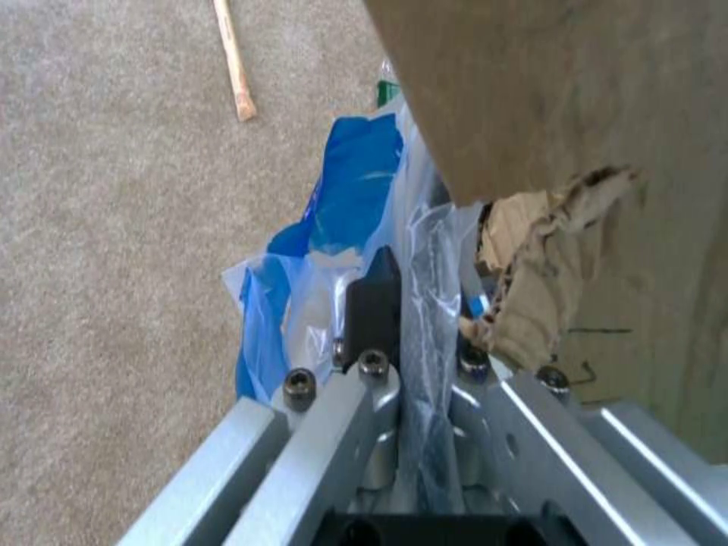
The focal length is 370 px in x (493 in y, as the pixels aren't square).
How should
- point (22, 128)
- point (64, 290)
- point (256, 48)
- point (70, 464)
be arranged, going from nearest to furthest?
point (70, 464) < point (64, 290) < point (22, 128) < point (256, 48)

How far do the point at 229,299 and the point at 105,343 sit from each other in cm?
12.1

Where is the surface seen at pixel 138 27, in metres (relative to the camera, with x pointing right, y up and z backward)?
(-0.312, 0.256, -0.504)

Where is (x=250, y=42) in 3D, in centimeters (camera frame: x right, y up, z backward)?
(-16.8, 25.7, -54.4)

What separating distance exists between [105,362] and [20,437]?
0.075 m

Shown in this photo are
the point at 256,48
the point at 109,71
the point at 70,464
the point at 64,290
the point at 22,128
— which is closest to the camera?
the point at 70,464

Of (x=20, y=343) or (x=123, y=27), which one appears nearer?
(x=20, y=343)

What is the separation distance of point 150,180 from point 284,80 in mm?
214

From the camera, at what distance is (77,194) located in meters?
0.406

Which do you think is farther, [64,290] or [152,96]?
[152,96]

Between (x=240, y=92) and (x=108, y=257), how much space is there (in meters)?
0.227

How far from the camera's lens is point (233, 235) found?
43.5cm

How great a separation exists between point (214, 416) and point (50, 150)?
302 mm

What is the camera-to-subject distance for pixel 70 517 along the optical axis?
31.1 cm

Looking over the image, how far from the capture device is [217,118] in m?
0.485

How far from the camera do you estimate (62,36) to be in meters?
0.469

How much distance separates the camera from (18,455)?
316mm

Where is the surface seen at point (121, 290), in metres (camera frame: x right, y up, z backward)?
(-0.254, -0.012, -0.383)

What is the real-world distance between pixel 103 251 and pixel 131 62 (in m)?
0.213

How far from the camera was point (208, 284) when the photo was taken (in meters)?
0.409

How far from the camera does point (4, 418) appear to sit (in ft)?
1.059

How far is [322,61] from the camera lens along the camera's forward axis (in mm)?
567

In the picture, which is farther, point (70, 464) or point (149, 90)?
point (149, 90)
